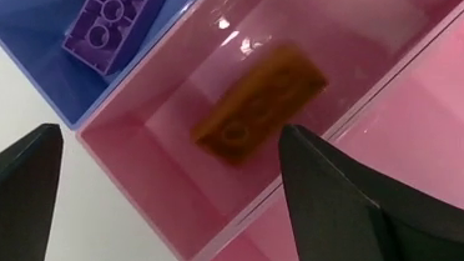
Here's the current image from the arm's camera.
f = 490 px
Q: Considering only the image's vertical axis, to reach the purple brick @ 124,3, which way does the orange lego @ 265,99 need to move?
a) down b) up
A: b
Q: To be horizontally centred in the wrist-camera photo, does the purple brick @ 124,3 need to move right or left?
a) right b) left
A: a
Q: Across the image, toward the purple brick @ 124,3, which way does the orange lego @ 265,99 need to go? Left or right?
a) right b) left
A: b
